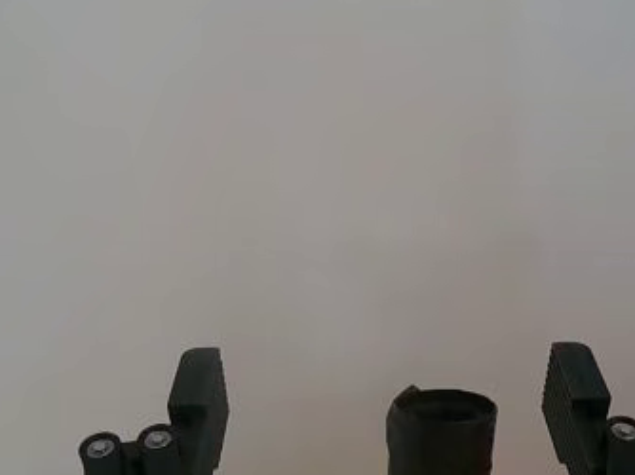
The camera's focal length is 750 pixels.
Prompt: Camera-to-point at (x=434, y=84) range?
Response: 42.1 centimeters

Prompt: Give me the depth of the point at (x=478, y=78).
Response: 42.3 centimeters

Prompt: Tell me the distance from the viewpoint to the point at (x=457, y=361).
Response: 44.7 centimeters

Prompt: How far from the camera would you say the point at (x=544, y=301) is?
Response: 43.8 centimeters

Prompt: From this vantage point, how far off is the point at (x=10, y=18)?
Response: 39.6 centimeters

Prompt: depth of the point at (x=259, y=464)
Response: 44.5 centimeters

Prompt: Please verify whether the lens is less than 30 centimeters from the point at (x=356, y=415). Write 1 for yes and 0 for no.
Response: 0

